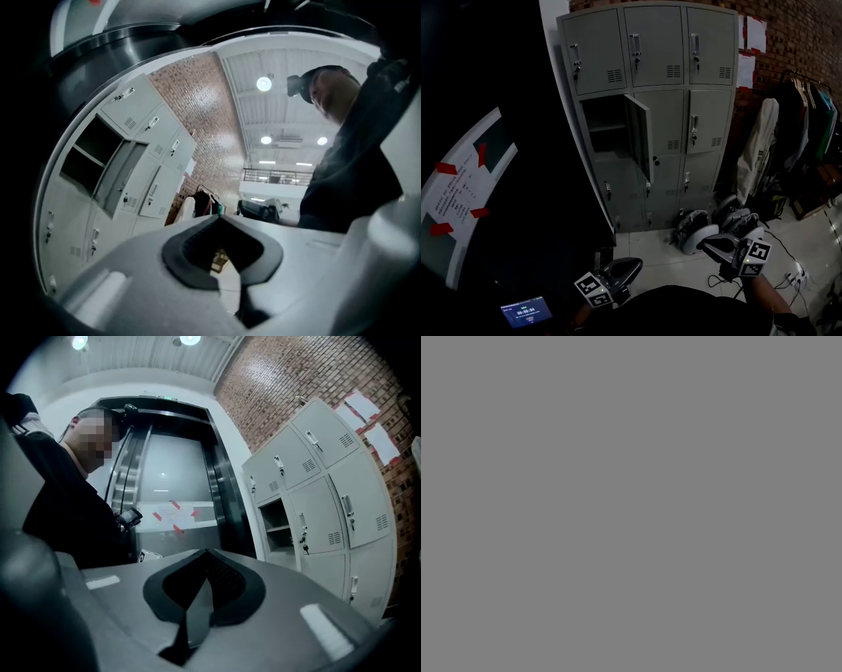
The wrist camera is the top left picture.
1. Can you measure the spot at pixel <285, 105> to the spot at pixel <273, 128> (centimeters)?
around 140 cm
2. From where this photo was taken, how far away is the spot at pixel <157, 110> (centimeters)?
around 68 cm
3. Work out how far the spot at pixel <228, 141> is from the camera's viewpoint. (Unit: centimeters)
around 334 cm
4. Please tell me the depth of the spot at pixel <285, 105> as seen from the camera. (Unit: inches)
around 139 in
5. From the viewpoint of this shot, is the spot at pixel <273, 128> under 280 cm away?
no
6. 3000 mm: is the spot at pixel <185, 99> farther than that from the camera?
no
